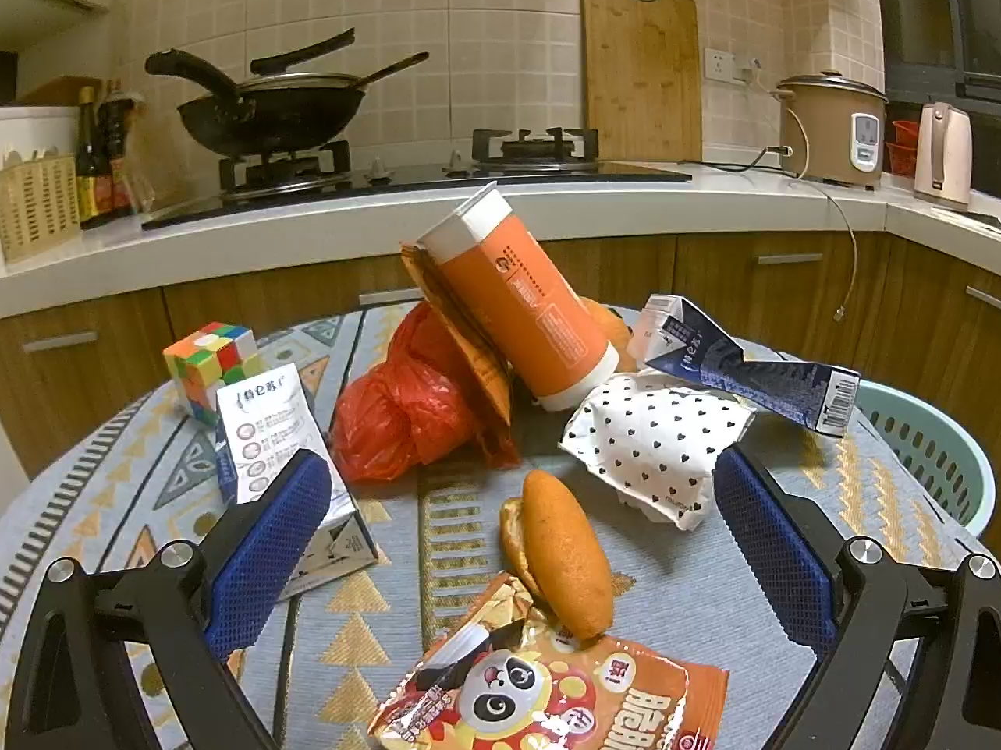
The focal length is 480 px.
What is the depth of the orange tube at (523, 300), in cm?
23.8
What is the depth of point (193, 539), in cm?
19.0
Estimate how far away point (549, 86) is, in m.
0.986
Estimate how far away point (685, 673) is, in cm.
13.3
